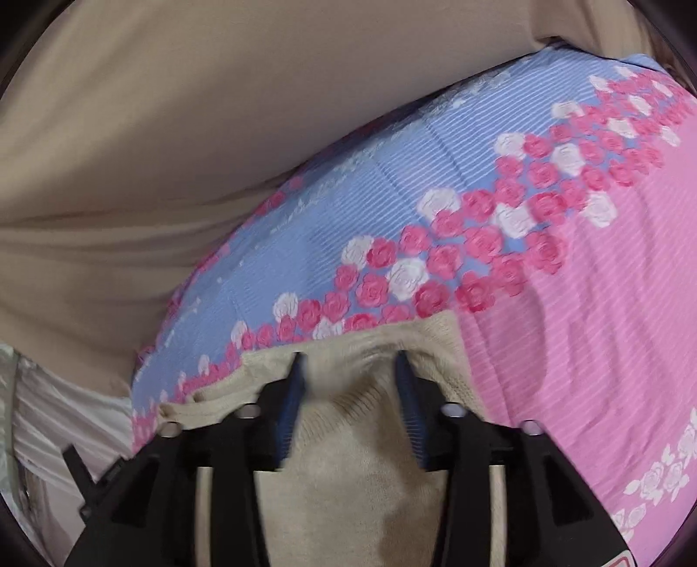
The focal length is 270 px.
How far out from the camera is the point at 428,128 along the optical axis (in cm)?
25.8

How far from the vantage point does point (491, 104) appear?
22.5cm

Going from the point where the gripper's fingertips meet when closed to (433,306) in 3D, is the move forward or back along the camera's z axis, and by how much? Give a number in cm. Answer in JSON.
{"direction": "forward", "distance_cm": 7.6}

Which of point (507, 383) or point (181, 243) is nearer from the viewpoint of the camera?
point (507, 383)

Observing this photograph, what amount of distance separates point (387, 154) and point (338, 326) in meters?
0.201

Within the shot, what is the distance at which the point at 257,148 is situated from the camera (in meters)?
0.303

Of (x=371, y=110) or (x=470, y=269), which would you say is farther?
(x=371, y=110)

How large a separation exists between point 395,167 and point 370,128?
0.144 metres

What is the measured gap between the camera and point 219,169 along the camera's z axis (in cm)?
31.6

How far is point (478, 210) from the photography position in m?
0.210

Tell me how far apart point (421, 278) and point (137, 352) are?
874mm

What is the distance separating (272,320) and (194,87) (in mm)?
277

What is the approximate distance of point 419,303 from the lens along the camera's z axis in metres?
0.213

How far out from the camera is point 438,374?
0.147 metres

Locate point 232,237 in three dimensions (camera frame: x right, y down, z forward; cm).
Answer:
(-23.2, -10.9, 48.7)

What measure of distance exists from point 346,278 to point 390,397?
136 millimetres

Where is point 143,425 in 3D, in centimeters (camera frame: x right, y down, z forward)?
(-53.5, 34.1, 48.0)

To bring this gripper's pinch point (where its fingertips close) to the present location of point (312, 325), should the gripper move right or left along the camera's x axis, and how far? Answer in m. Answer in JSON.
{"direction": "left", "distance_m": 0.040}

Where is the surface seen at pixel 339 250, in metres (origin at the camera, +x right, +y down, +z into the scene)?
(-0.013, -0.046, 0.286)

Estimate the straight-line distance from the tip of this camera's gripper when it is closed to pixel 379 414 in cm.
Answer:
5.8

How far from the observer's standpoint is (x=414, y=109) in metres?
0.320

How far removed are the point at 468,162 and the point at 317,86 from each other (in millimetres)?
180

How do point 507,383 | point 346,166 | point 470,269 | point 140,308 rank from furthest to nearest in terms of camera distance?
1. point 140,308
2. point 346,166
3. point 470,269
4. point 507,383

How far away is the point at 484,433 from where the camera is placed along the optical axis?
0.062 metres

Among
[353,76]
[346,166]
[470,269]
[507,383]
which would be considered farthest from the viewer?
[346,166]

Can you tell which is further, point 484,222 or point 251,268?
point 251,268

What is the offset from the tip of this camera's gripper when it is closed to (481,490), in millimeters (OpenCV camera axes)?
(28, 8, -86)
